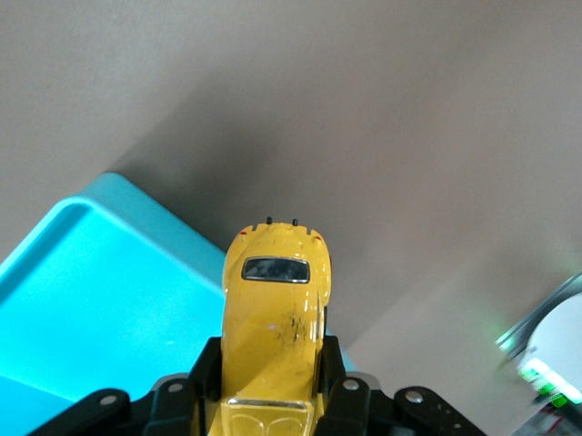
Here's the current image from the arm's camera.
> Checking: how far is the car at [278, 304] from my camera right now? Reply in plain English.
It's about 133 mm away.
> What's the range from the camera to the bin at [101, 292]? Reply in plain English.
It's about 320 mm away.
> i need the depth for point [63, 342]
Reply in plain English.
Close to 328 mm.
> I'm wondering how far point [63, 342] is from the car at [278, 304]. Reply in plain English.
That's roughly 300 mm.
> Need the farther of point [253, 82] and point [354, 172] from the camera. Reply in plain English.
It's point [354, 172].
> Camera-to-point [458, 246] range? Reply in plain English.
Roughly 436 mm from the viewpoint.
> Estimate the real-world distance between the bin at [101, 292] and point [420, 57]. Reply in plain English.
They're about 367 mm apart.
